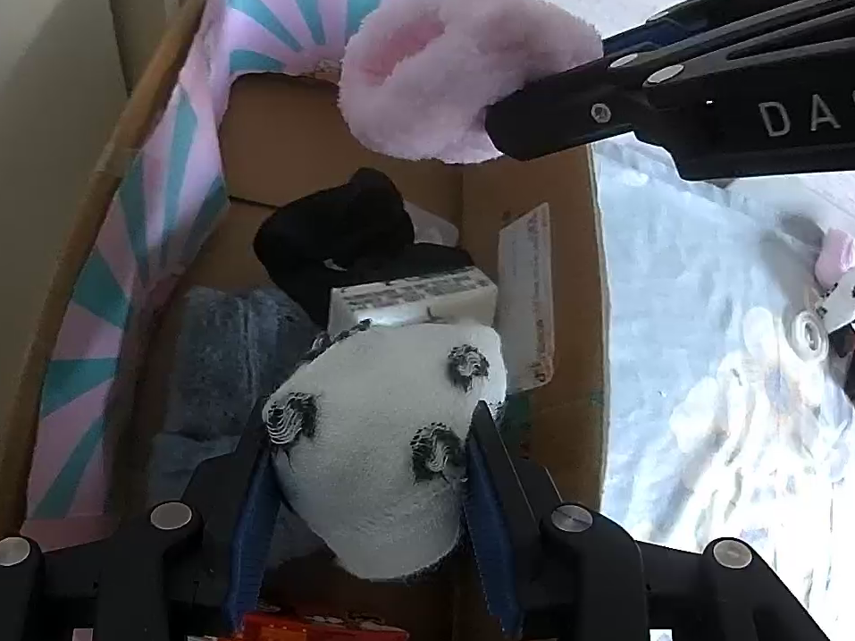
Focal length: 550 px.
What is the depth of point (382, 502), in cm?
9.9
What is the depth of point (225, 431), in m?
0.198
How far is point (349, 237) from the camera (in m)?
0.225
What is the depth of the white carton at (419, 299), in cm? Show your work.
Actual size ≈ 6.8 cm
Edge pixels: (330, 305), (497, 295)
Apparent size = √((497 - 330)² + (305 - 295)²) = 167 px
Depth = focal length × actual size / apparent size = 550 × 6.8 / 167 = 22.4 cm
